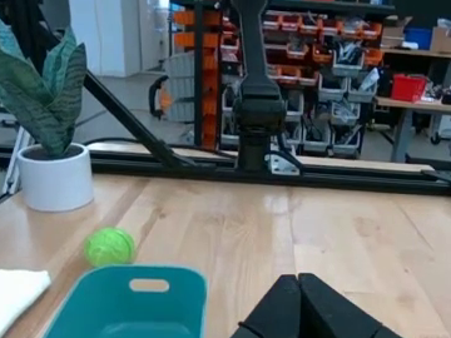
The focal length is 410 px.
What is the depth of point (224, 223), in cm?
57.8
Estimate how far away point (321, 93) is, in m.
2.215
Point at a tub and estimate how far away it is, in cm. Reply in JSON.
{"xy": [123, 322], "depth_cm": 37.2}
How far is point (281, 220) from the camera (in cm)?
59.7
